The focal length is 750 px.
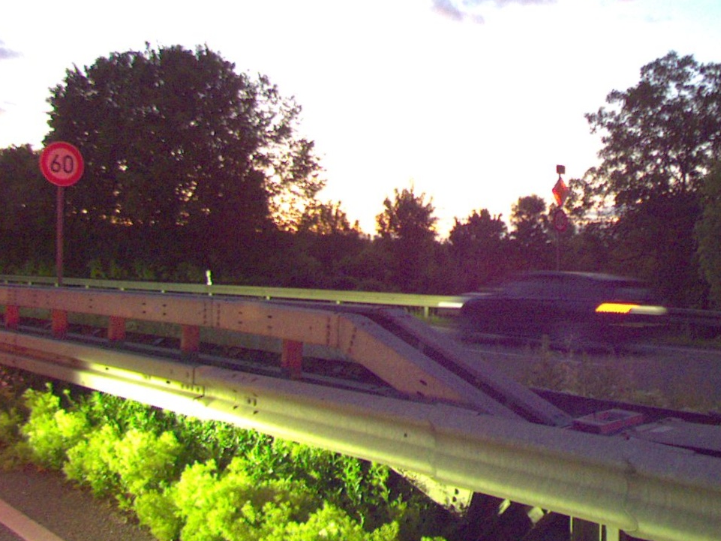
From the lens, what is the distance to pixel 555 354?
1309 centimetres

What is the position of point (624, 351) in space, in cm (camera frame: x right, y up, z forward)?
(449, -135, 1230)

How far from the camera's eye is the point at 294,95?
122 feet

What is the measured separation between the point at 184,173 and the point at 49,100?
41.8 feet

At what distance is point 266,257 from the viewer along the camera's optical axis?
3907cm

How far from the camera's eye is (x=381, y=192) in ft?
143

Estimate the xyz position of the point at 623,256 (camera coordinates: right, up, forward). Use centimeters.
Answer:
(1281, 64, 3502)

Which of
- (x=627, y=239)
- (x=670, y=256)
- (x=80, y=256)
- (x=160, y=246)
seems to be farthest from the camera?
(x=80, y=256)

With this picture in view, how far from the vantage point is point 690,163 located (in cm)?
3051

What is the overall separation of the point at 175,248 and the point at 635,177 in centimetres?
2170

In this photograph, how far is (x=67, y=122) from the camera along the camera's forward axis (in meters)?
40.7

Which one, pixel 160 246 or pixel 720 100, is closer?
pixel 720 100

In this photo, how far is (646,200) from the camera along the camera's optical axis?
102ft

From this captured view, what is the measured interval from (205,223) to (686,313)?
24738 mm

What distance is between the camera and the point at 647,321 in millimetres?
11917

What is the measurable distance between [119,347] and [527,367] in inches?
253

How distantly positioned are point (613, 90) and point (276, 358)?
29075mm

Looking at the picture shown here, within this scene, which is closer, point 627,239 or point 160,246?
point 627,239

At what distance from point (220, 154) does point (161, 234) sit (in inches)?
264

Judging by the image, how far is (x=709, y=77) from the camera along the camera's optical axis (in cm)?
3163

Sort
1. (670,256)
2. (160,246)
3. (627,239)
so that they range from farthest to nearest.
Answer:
(160,246) → (627,239) → (670,256)

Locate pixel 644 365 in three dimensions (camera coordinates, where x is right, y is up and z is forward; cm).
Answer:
(453, -148, 1148)

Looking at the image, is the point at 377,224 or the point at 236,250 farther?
the point at 377,224
